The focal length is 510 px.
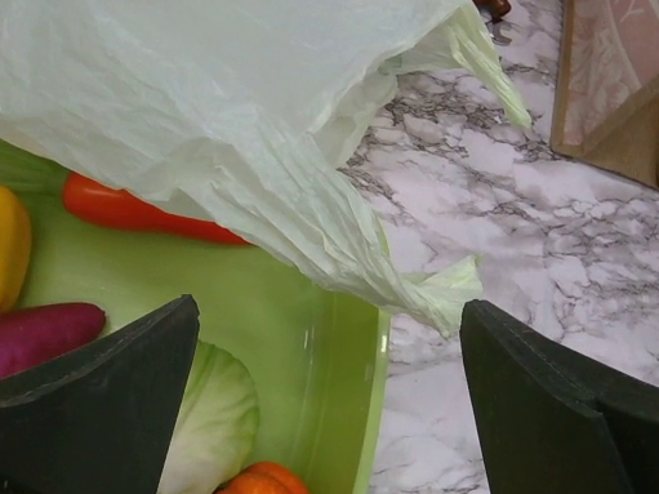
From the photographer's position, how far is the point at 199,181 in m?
0.168

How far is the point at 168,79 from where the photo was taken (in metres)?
0.166

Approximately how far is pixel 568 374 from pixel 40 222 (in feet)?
1.158

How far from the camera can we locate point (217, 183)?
0.167 metres

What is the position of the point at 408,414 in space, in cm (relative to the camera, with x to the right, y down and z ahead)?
(6.0, 12.7, 38.0)

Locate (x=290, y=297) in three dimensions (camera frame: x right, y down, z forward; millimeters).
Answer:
(-29, 38, 379)

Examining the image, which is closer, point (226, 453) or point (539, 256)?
point (226, 453)

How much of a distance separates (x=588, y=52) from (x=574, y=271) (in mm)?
219

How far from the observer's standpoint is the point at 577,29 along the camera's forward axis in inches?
20.50

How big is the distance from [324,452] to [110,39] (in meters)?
0.268

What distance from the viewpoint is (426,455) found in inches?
14.76

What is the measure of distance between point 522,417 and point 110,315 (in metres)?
0.309

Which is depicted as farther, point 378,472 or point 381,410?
point 378,472

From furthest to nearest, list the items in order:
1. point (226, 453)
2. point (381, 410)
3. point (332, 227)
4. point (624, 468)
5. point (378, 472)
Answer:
point (378, 472)
point (381, 410)
point (226, 453)
point (332, 227)
point (624, 468)

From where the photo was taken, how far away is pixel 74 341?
0.306 meters

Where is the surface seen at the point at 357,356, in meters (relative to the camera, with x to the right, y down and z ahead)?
(0.018, 0.071, 0.326)

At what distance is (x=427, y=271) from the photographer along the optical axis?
417 mm

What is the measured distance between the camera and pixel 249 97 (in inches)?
6.88

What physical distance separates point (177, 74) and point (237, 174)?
3.9cm

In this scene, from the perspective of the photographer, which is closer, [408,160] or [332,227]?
[332,227]

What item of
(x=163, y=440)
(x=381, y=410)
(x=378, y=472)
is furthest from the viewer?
(x=378, y=472)

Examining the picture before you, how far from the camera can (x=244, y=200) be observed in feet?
0.545

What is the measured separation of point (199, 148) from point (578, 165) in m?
0.443
